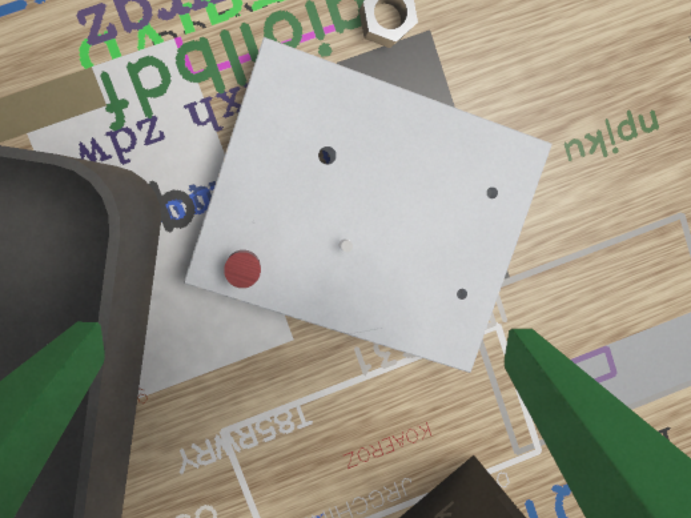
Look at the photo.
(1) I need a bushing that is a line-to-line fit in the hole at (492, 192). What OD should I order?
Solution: 0.2 inches
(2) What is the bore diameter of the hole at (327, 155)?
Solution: 0.3 inches
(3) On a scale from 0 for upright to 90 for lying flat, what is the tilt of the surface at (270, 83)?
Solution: 90°
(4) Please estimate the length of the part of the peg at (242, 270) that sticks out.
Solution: 0.3 inches
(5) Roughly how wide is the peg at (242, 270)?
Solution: 0.5 inches
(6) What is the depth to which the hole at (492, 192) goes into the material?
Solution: 0.2 inches
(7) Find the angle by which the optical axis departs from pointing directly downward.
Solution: 11°
